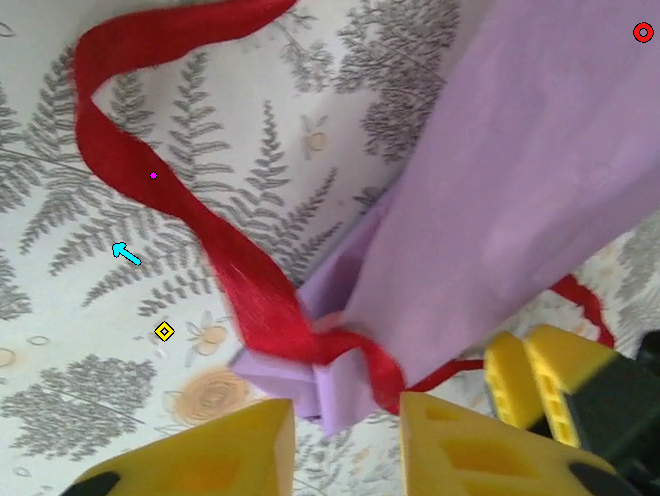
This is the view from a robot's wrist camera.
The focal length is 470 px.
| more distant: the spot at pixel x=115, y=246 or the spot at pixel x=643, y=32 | spot at pixel x=643, y=32 |
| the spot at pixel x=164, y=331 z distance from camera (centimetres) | 20.1 |
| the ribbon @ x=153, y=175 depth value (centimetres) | 15.8 |
